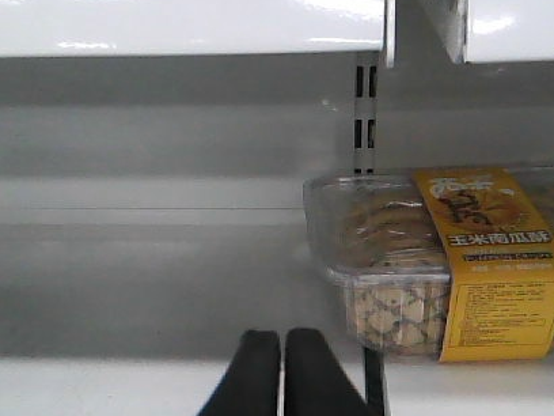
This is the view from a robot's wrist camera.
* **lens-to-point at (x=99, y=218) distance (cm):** 67
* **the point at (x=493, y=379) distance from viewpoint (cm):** 44
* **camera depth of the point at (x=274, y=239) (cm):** 62
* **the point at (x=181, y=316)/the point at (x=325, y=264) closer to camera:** point at (x=325, y=264)
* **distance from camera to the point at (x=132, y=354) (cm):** 49
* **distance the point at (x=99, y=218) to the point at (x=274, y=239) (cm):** 18
